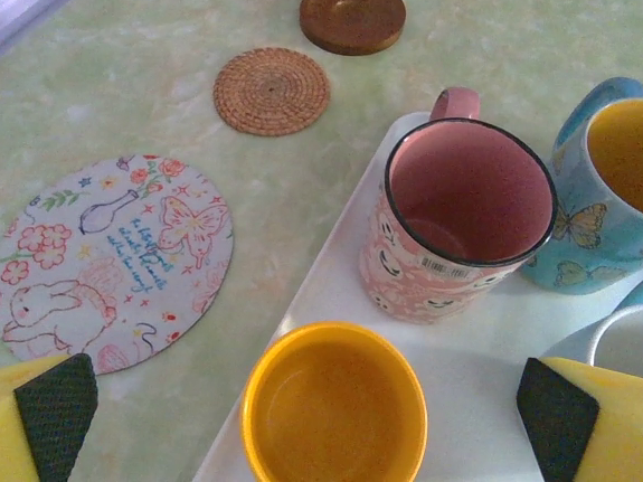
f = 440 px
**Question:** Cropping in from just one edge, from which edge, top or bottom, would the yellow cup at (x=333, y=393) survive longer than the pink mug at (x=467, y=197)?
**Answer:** top

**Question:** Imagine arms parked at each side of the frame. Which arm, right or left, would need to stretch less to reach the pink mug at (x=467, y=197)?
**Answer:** right

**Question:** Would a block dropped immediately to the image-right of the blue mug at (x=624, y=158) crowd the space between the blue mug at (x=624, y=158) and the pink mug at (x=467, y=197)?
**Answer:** no

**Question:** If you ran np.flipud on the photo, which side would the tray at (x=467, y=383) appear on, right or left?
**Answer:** right

